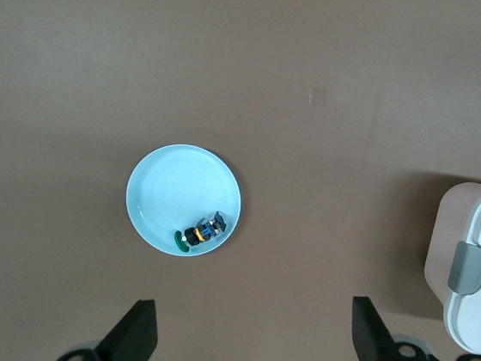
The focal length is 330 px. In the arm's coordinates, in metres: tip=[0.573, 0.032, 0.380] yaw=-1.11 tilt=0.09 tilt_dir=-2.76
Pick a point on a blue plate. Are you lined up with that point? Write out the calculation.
Blue plate: pixel (180, 184)
Spot straight below the gripper: (272, 175)
Error right in the picture ≈ -0.152 m
Error up in the picture ≈ -0.010 m
Picture right, in the arm's axes = (cos(yaw), sin(yaw)) = (cos(-1.11), sin(-1.11)) = (0.445, -0.896)
Picture up, in the arm's axes = (-sin(yaw), cos(yaw)) = (0.896, 0.445)
Move = error right * picture right + error up * picture up = -0.152 * (0.445, -0.896) + (-0.010) * (0.896, 0.445) = (-0.077, 0.132) m
Goal = tip + move = (0.573, 0.032) + (-0.077, 0.132) = (0.496, 0.164) m
Distance to move = sqrt((-0.077)^2 + 0.132^2) = 0.153 m
Lined up (within 0.02 m)? 0.153 >= 0.02, so no
